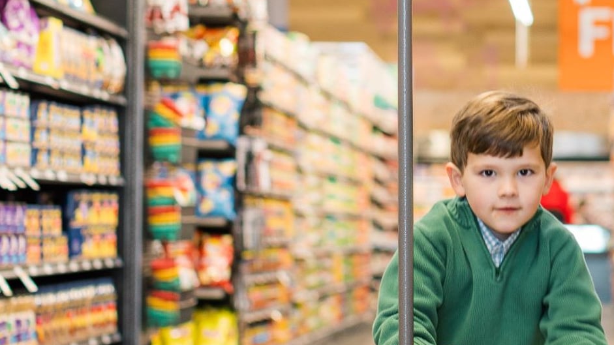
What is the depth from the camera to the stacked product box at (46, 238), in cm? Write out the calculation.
Edge pixels: (46, 205), (46, 262)
Real size across the view ~ 24.3 cm
Apparent size = 262 - 205 = 57 px
Focal length ~ 1090 px
Depth = focal length * real size / apparent size = 1090 * 24.3 / 57 = 464.7 cm
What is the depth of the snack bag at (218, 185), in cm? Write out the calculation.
Edge pixels: (216, 159), (215, 217)
Real size across the view ~ 38.2 cm
Apparent size = sqrt((216 - 215)**2 + (217 - 159)**2) = 58 px
Depth = focal length * real size / apparent size = 1090 * 38.2 / 58 = 717.9 cm
